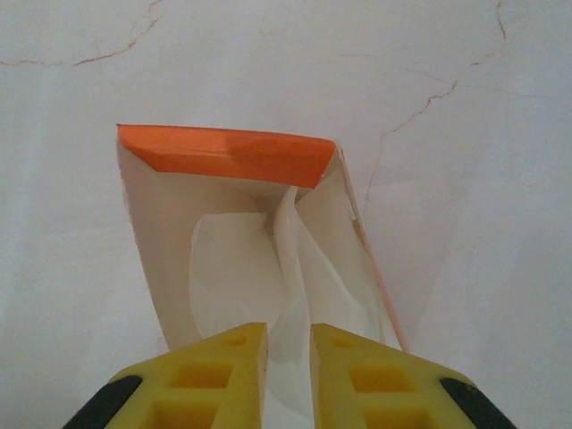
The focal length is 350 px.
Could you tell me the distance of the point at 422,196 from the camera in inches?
8.17

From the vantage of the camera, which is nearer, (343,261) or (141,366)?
(141,366)

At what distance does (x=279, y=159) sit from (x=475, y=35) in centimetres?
20.9

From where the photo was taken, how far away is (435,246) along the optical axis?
0.671 feet

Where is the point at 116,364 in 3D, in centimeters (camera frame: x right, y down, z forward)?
(-9.6, 8.6, 19.9)

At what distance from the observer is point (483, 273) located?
20.3 centimetres

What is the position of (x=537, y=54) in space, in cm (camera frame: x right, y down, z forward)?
(15.7, -9.9, 21.6)

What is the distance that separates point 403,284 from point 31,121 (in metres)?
0.245

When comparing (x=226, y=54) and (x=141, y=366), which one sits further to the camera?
(x=226, y=54)

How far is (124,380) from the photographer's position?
0.062m

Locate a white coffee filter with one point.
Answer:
(290, 269)

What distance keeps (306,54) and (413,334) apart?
0.586 ft

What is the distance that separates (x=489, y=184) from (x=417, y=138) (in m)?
0.050

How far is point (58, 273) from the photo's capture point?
8.04 inches

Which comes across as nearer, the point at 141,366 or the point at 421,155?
the point at 141,366

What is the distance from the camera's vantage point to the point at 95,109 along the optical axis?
21.4cm

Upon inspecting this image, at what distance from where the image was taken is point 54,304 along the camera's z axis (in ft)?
0.665

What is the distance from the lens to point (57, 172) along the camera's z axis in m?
0.210
